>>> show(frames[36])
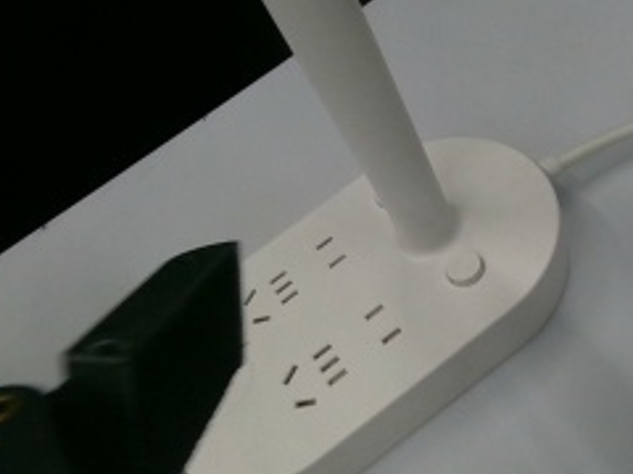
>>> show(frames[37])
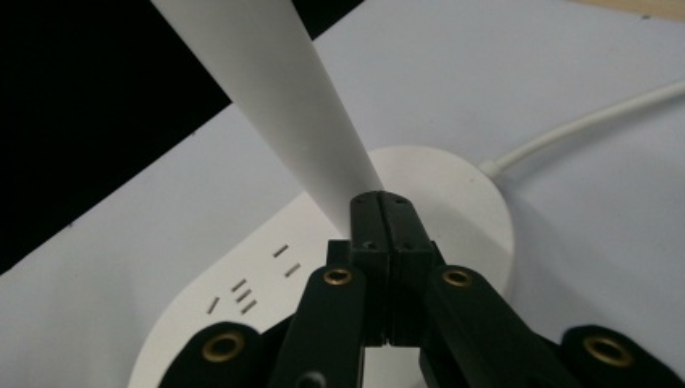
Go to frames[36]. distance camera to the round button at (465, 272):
8.1 inches.
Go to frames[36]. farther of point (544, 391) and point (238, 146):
Point (238, 146).
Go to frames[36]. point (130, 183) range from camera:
15.7 inches.
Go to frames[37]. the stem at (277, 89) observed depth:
3.0 inches.
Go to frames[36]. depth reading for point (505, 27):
12.8 inches.
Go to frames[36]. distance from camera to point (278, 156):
13.7 inches.
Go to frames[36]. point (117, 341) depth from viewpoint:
2.8 inches.
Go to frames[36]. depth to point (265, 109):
15.0 inches.
